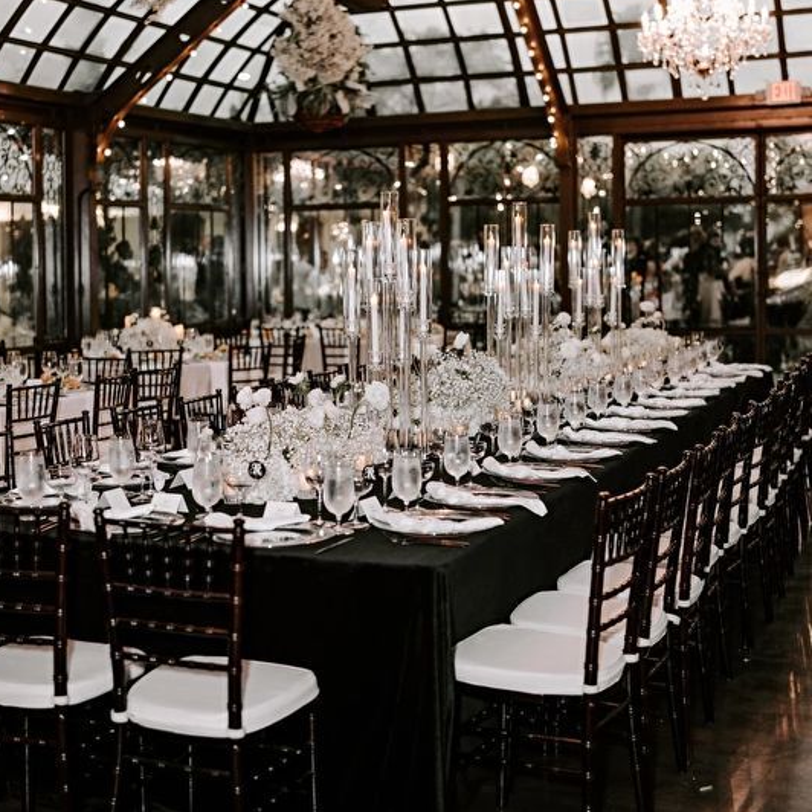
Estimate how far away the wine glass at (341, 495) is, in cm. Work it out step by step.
Edges: (338, 459), (338, 524)
Actual span ≈ 20.6 cm
Span in the image = 524 - 459 = 65 px
Focal length ≈ 1370 px
Distance = focal length × actual span / span in the image = 1370 × 20.6 / 65 = 434.2 cm
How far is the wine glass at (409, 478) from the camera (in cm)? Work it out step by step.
Edges: (404, 449), (407, 507)
Actual span ≈ 19.2 cm
Span in the image = √((407 - 404)² + (507 - 449)²) = 58 px
Distance = focal length × actual span / span in the image = 1370 × 19.2 / 58 = 453.5 cm
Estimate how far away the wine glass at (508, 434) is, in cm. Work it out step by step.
Edges: (510, 410), (510, 460)
Actual span ≈ 20.4 cm
Span in the image = 460 - 410 = 50 px
Distance = focal length × actual span / span in the image = 1370 × 20.4 / 50 = 559.0 cm
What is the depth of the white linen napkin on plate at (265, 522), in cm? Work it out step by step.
Edges: (204, 524), (300, 510)
Actual span ≈ 31.9 cm
Span in the image = √((300 - 204)² + (524 - 510)²) = 97 px
Distance = focal length × actual span / span in the image = 1370 × 31.9 / 97 = 450.5 cm
